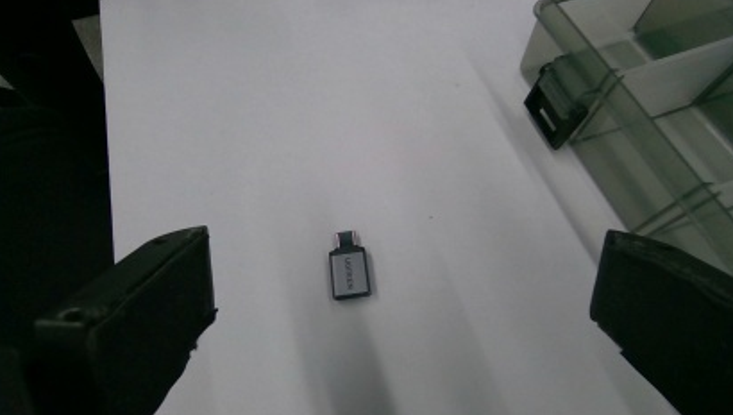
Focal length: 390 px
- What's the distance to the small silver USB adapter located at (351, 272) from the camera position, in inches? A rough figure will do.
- About 6 inches
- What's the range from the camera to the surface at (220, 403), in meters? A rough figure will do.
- About 0.14 meters
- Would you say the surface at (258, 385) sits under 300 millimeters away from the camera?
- Yes
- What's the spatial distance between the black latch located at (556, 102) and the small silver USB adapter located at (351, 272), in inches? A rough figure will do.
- About 4 inches
